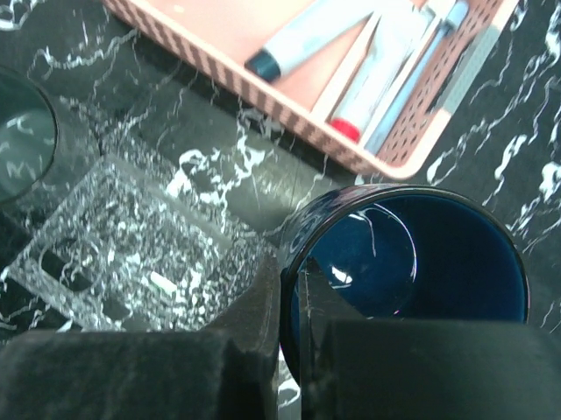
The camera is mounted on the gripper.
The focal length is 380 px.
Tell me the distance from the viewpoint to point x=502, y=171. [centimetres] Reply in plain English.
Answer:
In this image, the depth of point x=502, y=171 is roughly 36.9 centimetres.
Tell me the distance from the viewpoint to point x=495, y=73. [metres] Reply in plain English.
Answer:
From the viewpoint of this photo, point x=495, y=73 is 0.370 metres away.
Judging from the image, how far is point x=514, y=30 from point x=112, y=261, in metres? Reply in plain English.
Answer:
Taking depth into account, point x=514, y=30 and point x=112, y=261 are 0.434 metres apart.
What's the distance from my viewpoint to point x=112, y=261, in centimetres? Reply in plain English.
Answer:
Point x=112, y=261 appears at a camera distance of 28.7 centimetres.
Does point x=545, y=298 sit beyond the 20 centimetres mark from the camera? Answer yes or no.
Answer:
Yes
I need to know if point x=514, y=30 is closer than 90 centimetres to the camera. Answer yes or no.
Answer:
Yes
